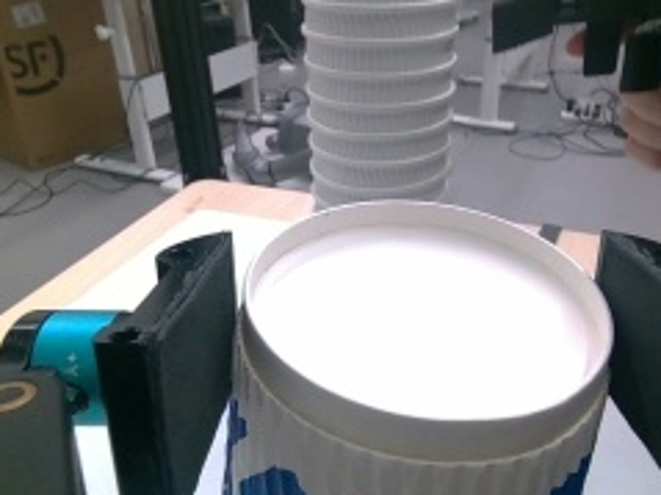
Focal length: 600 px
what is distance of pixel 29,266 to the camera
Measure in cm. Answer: 185.4 cm
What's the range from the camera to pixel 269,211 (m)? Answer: 0.706 m
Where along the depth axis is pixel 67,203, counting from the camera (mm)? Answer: 2226 mm
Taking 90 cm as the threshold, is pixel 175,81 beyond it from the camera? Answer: Yes
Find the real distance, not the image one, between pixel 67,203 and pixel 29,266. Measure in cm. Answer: 43.3 cm
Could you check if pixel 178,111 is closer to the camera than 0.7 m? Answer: No
